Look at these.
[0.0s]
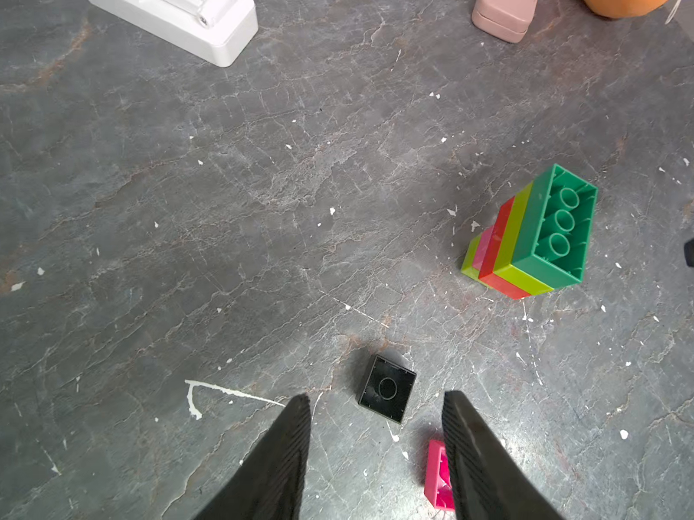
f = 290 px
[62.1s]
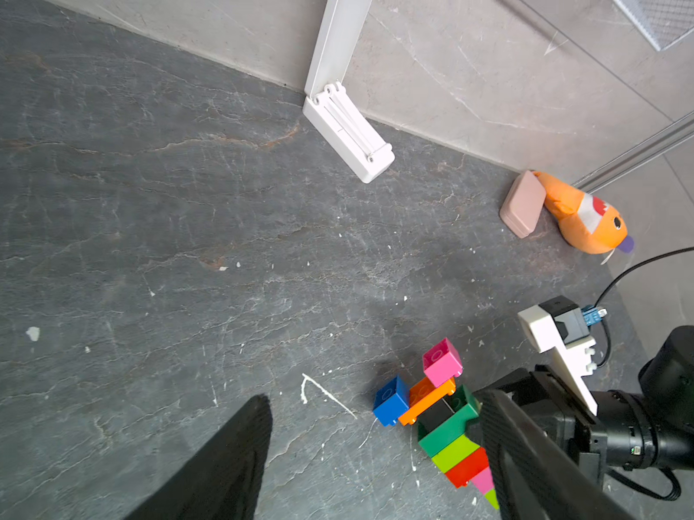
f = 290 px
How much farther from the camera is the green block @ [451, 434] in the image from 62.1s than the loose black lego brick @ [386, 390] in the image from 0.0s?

8.0 centimetres

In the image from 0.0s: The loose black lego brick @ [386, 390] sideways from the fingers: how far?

0.6 centimetres to the right

